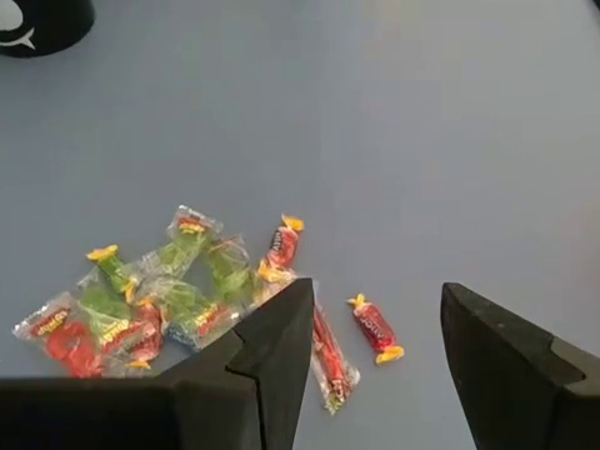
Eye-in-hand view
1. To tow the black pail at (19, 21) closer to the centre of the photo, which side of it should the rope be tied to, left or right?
right
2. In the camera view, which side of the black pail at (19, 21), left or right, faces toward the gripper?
right
